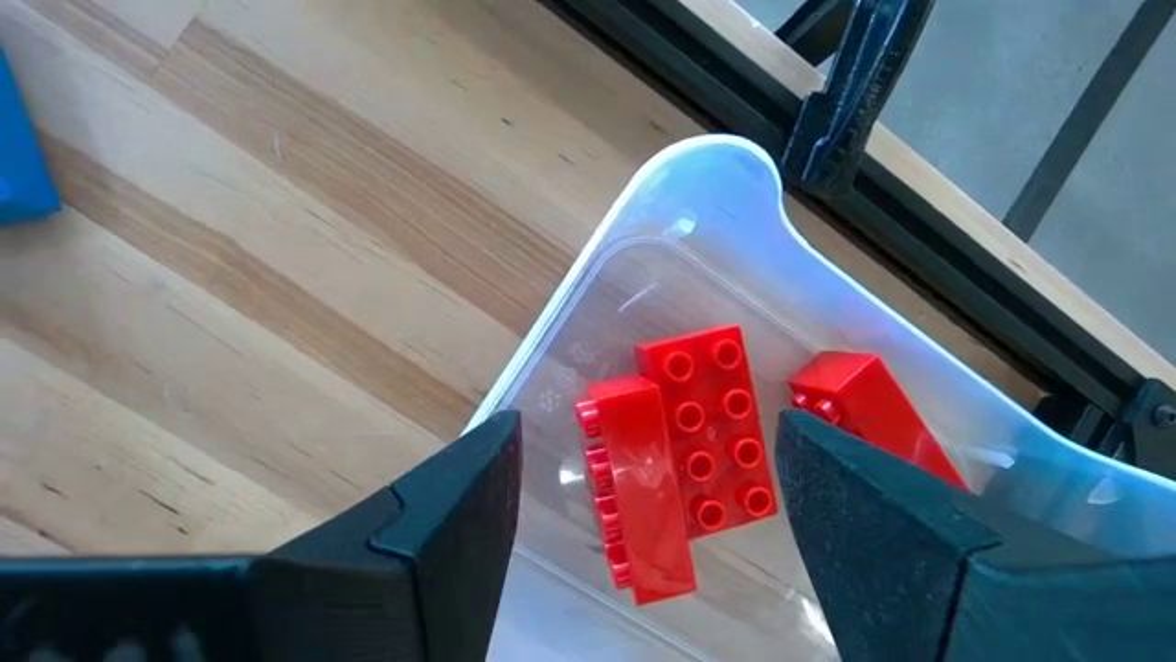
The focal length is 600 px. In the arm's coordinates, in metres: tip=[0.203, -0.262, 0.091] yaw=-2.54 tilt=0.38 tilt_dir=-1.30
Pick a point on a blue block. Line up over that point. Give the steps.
Blue block: at (30, 201)
Where the gripper would land: (605, 396)
Error right in the image ≈ -0.164 m
Error up in the image ≈ 0.056 m
Image right, in the arm's axes = (cos(yaw), sin(yaw)) = (cos(-2.54), sin(-2.54)) = (-0.824, -0.566)
Image up, in the arm's axes = (-sin(yaw), cos(yaw)) = (0.566, -0.824)
Move = error right · image right + error up · image up = -0.164 · (-0.824, -0.566) + 0.056 · (0.566, -0.824) = (0.167, 0.047) m
Target = tip + move = (0.203, -0.262) + (0.167, 0.047) = (0.370, -0.215) m
Length of the move = √(0.167² + 0.047²) = 0.173 m
Already lined up (within 0.02 m)? 0.173 ≥ 0.02, so no
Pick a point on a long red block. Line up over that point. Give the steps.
Long red block: at (848, 388)
Where the gripper would land: (605, 396)
Error right in the image ≈ 0.076 m
Error up in the image ≈ 0.001 m
Image right, in the arm's axes = (cos(yaw), sin(yaw)) = (cos(-2.54), sin(-2.54)) = (-0.824, -0.566)
Image up, in the arm's axes = (-sin(yaw), cos(yaw)) = (0.566, -0.824)
Move = error right · image right + error up · image up = 0.076 · (-0.824, -0.566) + 0.001 · (0.566, -0.824) = (-0.062, -0.044) m
Target = tip + move = (0.203, -0.262) + (-0.062, -0.044) = (0.141, -0.306) m
Length of the move = √((-0.062)² + (-0.044)²) = 0.076 m
Already lined up (within 0.02 m)? 0.076 ≥ 0.02, so no
